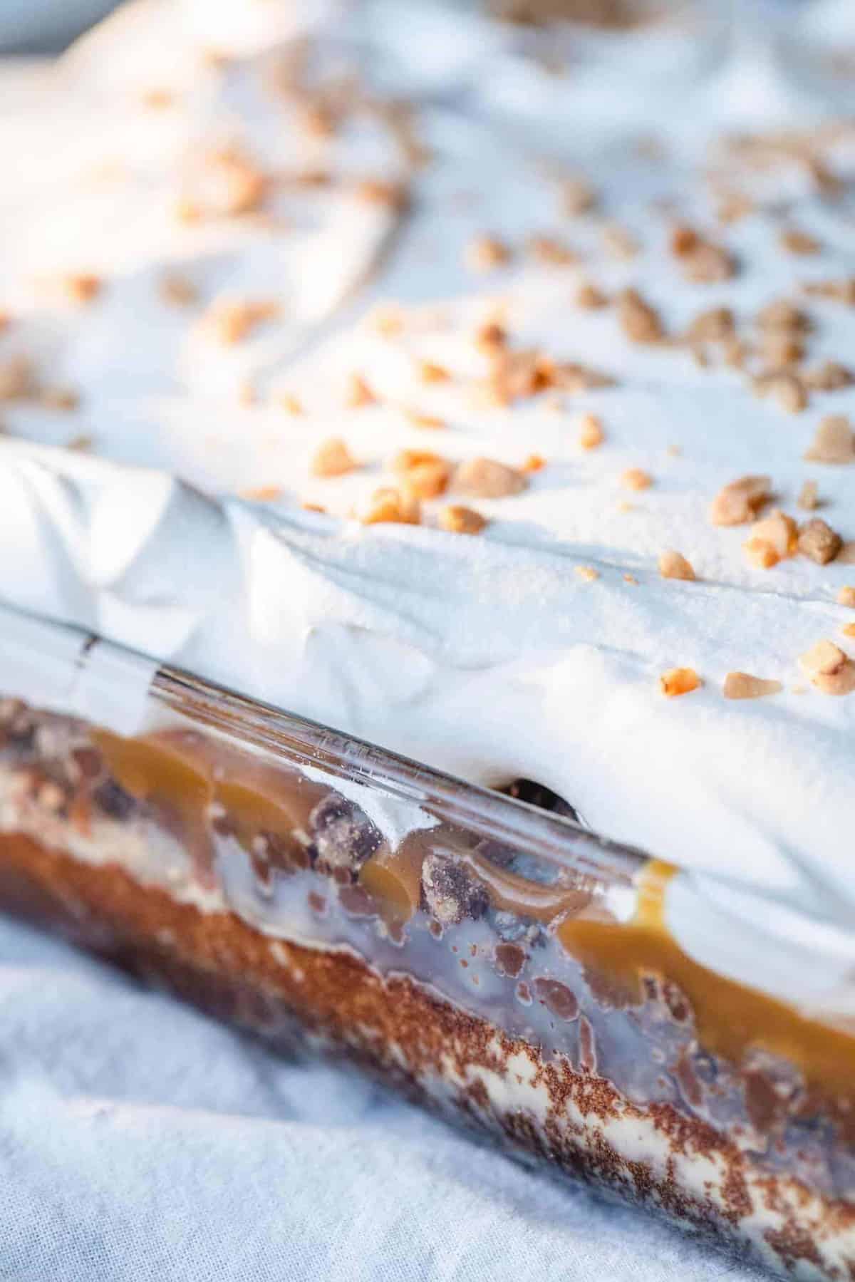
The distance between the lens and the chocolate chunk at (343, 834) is 0.354m.
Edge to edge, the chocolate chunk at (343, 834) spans 0.010m.
